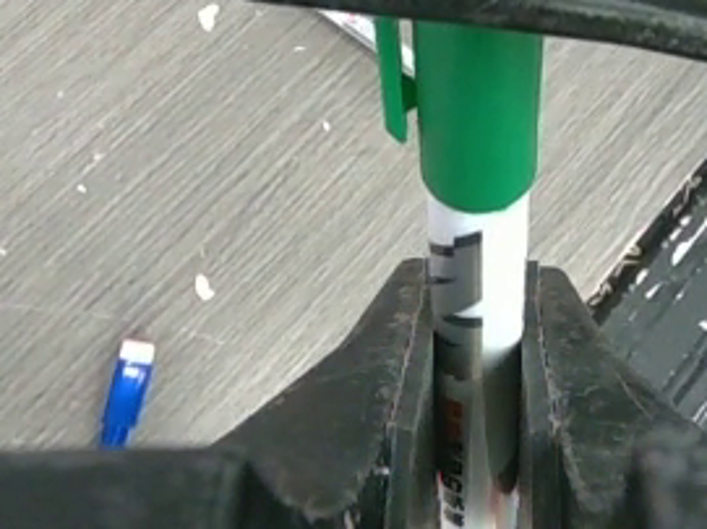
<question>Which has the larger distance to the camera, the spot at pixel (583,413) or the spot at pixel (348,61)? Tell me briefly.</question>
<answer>The spot at pixel (348,61) is the more distant one.</answer>
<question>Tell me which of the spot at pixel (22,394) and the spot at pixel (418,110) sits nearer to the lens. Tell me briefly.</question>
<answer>It looks like the spot at pixel (418,110) is nearer.</answer>
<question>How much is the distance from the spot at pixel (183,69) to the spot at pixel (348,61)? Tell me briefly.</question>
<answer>Roughly 6.5 cm in a straight line.</answer>
